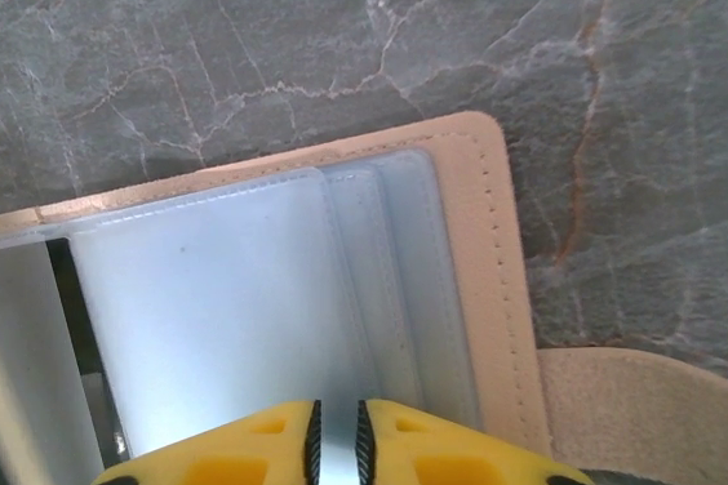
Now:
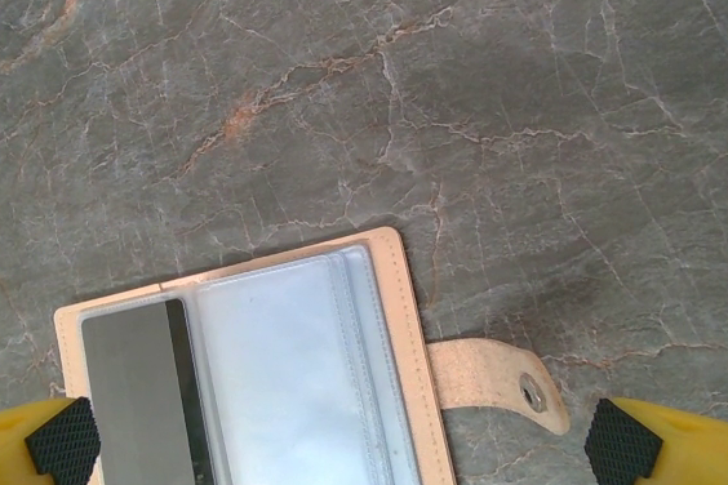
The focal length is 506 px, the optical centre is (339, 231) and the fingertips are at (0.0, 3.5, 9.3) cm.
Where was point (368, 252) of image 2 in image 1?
[431, 164]
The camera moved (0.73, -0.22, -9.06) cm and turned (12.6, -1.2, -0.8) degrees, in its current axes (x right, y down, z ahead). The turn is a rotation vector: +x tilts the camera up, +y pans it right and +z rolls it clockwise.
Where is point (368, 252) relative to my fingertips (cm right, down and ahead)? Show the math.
Same point in image 1: (431, 164)
Lens distortion: small
With the camera's turn undone = (431, 164) rotated by (-12.6, 1.2, 0.8) degrees = (442, 277)
Disparity in x = 442 - 368 = 74 px
Pixels from centre = 442 - 339 = 103 px
Depth = (focal length * move right - pixels from centre * move ahead) / disparity = (506 * 0.73 - 103 * (-9.06)) / 74 = (369.38 - (-933.18)) / 74 = 1302.56 / 74 = 17.6 cm
Right of the camera = (x - centre x) * depth / focal length = (368 - 339) * 17.6 / 506 = 1.0 cm
Down from the camera = (y - centre y) * depth / focal length = (252 - 231) * 17.6 / 506 = 0.7 cm
Offset = (right, down, depth) - fingertips = (1.0, 0.7, 17.6) - (0.0, 3.5, 9.3) = (1.0, -2.8, 8.3) cm
If I closed now, would that point be between the fingertips? no
